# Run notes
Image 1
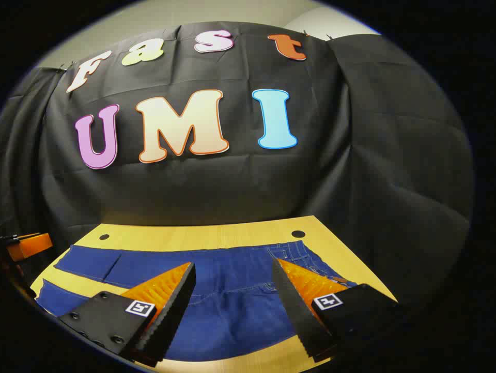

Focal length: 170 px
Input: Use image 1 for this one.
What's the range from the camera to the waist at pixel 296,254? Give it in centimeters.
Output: 41.0
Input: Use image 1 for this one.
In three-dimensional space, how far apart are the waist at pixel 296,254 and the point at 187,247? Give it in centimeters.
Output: 31.9
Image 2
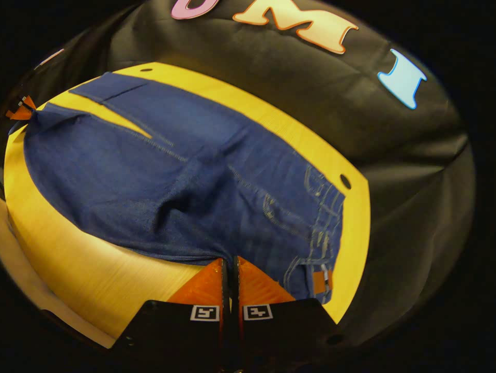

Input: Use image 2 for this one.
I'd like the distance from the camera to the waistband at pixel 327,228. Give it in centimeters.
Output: 25.6
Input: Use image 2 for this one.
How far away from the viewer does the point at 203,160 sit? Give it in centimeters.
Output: 22.2
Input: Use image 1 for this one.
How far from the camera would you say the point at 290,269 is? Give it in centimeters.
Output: 12.1
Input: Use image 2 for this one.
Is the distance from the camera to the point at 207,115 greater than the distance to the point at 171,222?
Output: yes
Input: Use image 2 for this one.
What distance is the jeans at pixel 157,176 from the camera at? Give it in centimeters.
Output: 19.0
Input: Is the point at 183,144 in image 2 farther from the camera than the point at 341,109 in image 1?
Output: no
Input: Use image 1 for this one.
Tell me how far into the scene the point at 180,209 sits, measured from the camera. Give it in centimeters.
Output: 55.0
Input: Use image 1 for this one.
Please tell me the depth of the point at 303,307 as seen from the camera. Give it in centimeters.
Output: 6.6
